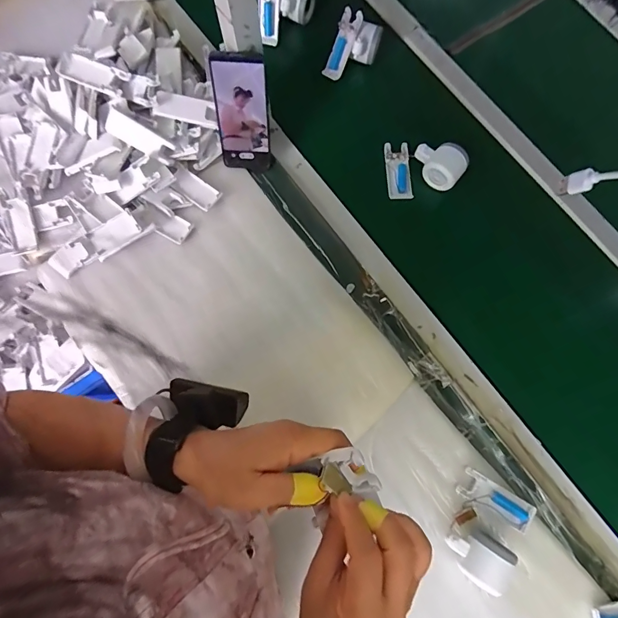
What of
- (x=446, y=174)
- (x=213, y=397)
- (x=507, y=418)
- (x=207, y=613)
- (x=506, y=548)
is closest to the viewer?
(x=207, y=613)

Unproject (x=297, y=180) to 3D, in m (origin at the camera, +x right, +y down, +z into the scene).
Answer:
(-0.019, -0.221, 0.652)

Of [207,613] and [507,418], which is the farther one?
[507,418]

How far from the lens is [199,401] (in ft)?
1.103

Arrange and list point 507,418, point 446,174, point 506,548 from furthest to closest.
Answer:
point 446,174 → point 507,418 → point 506,548

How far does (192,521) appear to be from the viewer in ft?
0.945

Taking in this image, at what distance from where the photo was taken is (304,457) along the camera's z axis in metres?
0.281

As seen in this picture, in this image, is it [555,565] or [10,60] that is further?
[10,60]

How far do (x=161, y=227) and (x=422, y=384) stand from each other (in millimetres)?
467

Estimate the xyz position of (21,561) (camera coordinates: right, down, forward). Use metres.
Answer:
(-0.146, 0.129, 0.197)

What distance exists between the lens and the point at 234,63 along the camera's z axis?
0.512m

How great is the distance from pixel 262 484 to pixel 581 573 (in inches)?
20.23

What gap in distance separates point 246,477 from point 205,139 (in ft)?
1.707

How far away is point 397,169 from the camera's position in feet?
2.086

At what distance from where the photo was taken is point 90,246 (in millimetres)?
563

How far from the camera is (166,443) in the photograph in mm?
304

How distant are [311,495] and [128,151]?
55.5cm

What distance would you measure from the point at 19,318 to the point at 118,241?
23.0 centimetres

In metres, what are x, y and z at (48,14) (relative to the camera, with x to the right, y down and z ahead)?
(-0.523, -0.592, 0.774)

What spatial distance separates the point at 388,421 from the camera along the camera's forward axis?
56.1 centimetres

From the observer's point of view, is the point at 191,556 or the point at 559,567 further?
the point at 559,567

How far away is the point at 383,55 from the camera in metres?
0.678

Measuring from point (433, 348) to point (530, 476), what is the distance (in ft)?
0.738
